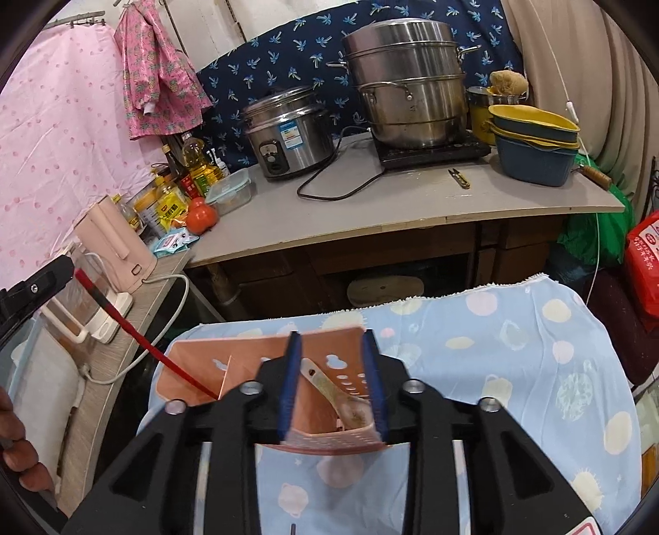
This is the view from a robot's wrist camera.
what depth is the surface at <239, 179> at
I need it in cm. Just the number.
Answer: 69.1
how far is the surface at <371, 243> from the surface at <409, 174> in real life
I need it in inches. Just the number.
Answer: 7.4
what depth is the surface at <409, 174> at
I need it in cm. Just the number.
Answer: 54.4
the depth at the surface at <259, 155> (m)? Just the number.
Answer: 0.673
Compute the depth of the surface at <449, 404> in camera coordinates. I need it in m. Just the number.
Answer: 0.067
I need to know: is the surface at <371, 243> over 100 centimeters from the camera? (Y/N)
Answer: N.
